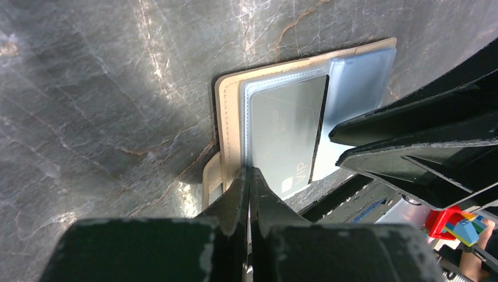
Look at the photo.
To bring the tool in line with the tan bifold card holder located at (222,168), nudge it left.
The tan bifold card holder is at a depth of 144 mm.
